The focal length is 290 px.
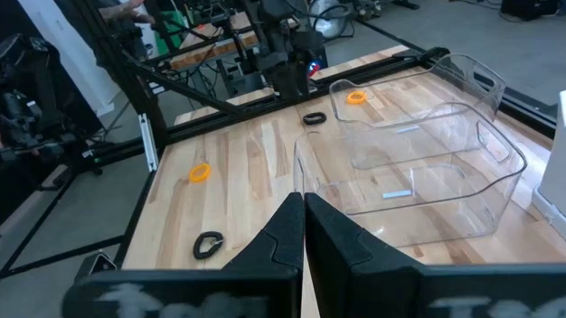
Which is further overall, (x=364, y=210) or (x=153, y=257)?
(x=153, y=257)

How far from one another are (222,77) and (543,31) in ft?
9.182

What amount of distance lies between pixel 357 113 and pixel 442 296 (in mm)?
664

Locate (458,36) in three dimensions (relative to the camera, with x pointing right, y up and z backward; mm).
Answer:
(1748, 1218, -2897)

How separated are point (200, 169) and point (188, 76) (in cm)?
130.0

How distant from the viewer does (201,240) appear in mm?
483

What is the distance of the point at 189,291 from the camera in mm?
35

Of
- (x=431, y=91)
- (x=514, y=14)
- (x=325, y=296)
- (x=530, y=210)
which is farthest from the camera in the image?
(x=514, y=14)

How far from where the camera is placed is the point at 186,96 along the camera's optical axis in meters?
0.737

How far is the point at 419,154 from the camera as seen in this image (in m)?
0.509

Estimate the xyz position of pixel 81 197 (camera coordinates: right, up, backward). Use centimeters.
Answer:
(-168.3, -32.1, -241.2)

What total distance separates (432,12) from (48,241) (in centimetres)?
460.2

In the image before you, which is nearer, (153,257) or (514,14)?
(153,257)

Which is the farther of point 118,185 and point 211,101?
point 118,185

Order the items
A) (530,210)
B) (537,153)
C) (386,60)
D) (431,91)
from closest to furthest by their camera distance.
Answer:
(530,210), (537,153), (431,91), (386,60)

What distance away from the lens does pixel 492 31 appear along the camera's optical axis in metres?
2.776

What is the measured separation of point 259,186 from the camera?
560mm

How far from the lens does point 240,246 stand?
45.7 cm

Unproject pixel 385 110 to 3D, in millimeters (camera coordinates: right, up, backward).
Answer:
(226, 107, -646)

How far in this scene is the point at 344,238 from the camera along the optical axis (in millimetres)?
71

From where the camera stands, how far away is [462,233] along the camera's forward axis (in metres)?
0.374

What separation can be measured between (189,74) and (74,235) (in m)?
1.400

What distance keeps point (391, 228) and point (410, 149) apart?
0.181 meters
